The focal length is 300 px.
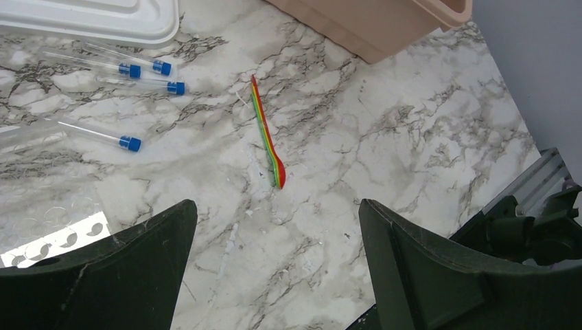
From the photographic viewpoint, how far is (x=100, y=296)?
72mm

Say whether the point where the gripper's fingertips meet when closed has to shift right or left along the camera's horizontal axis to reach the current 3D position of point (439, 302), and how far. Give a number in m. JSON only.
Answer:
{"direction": "right", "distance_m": 0.044}

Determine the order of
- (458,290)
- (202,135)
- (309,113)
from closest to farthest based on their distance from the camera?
1. (458,290)
2. (202,135)
3. (309,113)

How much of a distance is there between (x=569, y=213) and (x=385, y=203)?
0.740 ft

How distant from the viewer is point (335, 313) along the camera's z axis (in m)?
0.35

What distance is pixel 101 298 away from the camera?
7.3cm

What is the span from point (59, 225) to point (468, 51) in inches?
27.80

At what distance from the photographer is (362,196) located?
1.322ft

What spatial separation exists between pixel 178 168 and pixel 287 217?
134mm

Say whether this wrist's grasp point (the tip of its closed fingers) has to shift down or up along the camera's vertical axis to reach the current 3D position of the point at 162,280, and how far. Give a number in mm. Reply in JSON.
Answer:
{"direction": "down", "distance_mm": 22}

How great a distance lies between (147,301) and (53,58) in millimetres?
299

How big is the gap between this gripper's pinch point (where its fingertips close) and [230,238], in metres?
0.19

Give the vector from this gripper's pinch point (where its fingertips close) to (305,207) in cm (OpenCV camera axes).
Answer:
(2.2, 2.8, 21.5)

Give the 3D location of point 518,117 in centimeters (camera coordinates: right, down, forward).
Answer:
(47.2, -10.6, 61.7)

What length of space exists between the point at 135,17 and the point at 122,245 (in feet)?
1.03

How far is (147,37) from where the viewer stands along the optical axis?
31.4 cm

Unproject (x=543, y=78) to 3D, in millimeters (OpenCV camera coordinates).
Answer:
(511, -183, 600)

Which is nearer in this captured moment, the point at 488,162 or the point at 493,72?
the point at 488,162

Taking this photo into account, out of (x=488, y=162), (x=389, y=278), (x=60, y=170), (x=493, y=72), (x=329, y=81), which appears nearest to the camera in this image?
(x=389, y=278)

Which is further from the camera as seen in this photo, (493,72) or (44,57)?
(493,72)

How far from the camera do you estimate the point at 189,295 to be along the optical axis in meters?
0.29

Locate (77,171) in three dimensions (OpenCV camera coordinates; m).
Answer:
(-0.200, 0.003, 0.271)

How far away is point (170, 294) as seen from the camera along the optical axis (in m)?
0.12

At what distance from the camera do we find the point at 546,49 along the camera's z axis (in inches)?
22.82

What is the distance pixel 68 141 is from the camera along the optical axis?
273 mm

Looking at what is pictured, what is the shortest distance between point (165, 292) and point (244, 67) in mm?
310

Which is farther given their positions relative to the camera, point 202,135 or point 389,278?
point 202,135
